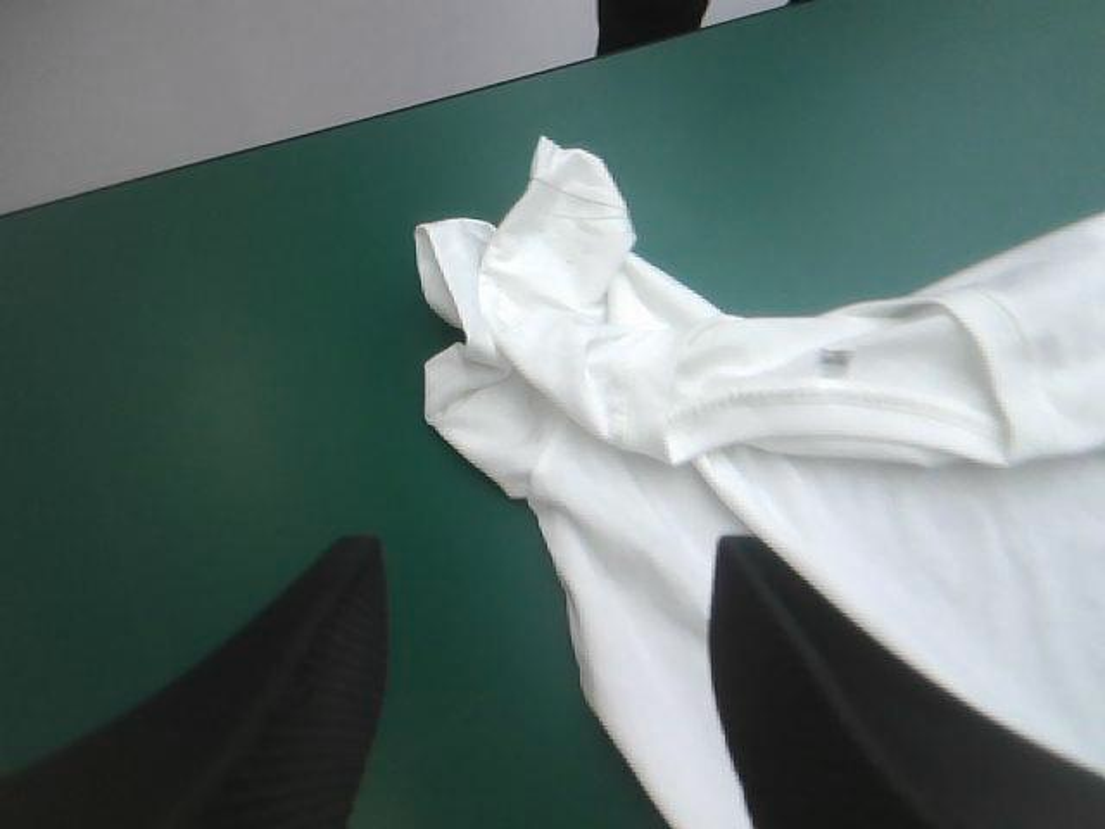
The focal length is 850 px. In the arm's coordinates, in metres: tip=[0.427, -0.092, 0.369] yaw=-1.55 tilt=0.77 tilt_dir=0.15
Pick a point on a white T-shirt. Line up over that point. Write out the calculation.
White T-shirt: pixel (907, 444)
Where the gripper would land: (634, 687)
Error right in the picture ≈ 0.128 m
Error up in the picture ≈ 0.098 m
Picture right, in the arm's axes = (cos(yaw), sin(yaw)) = (cos(-1.55), sin(-1.55)) = (0.021, -1.000)
Picture up, in the arm's axes = (-sin(yaw), cos(yaw)) = (1.000, 0.021)
Move = error right × picture right + error up × picture up = 0.128 × (0.021, -1.000) + 0.098 × (1.000, 0.021) = (0.101, -0.126) m
Target = tip + move = (0.427, -0.092) + (0.101, -0.126) = (0.528, -0.218) m
Length of the move = √(0.101² + (-0.126)²) = 0.161 m
Lined up before moving (within 0.02 m)? 0.161 ≥ 0.02, so no
